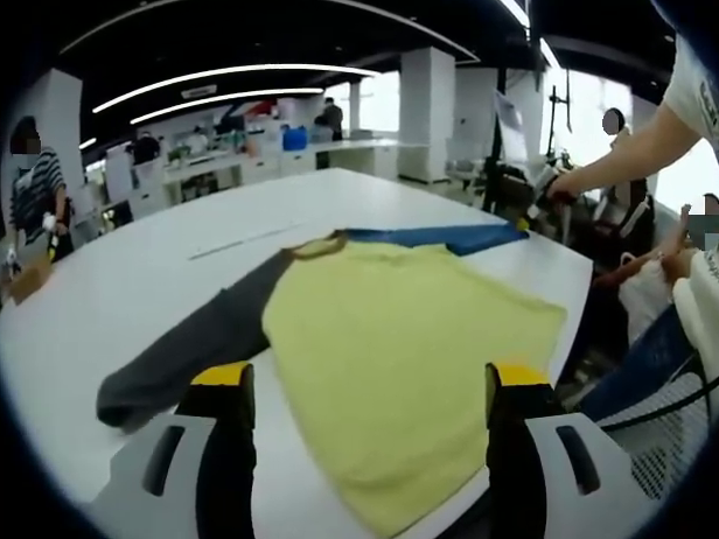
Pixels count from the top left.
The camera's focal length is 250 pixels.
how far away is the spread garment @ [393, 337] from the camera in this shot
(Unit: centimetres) About 27.6 cm
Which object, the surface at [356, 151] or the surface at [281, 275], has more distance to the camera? The surface at [356, 151]
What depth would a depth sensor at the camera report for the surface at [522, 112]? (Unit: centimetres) About 300.5 cm
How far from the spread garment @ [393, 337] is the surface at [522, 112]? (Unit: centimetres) About 483.1 cm
